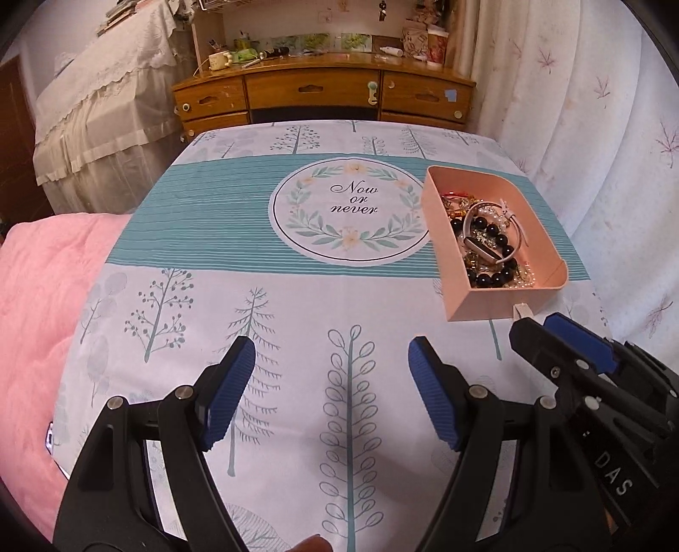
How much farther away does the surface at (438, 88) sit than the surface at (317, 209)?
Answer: Approximately 0.412 m.
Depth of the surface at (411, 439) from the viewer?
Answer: Approximately 0.150 m.
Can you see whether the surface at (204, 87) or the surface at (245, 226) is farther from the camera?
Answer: The surface at (204, 87).
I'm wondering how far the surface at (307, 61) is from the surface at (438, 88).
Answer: Approximately 0.478 m.
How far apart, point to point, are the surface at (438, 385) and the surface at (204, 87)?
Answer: Approximately 1.131 m.
